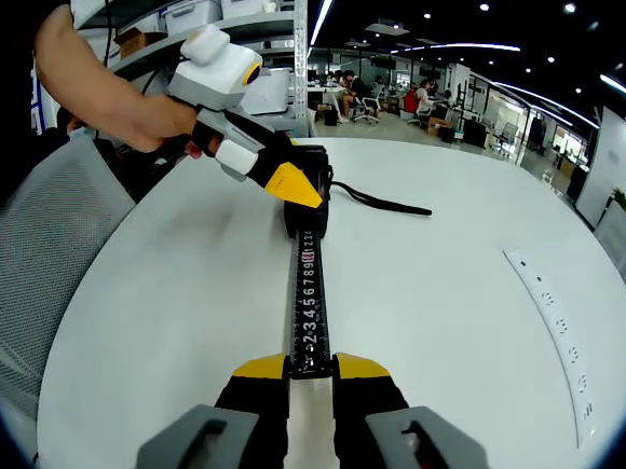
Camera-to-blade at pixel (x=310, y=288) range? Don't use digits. sixteen centimetres
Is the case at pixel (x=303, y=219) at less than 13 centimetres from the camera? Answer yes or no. no
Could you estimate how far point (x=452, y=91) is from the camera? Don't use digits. three hundred ninety-five centimetres
